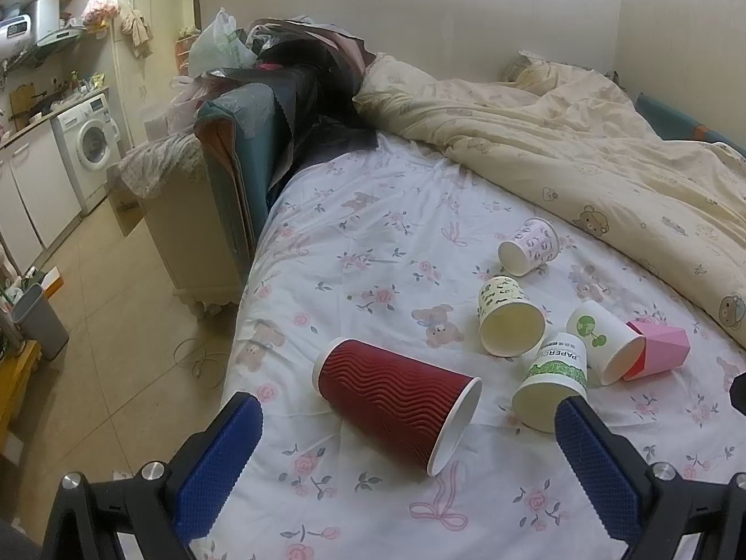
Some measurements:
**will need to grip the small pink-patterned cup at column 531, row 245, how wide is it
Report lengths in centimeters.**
Approx. 5.6cm

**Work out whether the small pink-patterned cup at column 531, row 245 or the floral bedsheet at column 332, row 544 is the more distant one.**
The small pink-patterned cup

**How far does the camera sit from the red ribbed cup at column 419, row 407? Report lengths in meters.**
Approx. 0.231m

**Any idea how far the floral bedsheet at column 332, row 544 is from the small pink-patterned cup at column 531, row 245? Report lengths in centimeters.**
Approx. 40.7cm

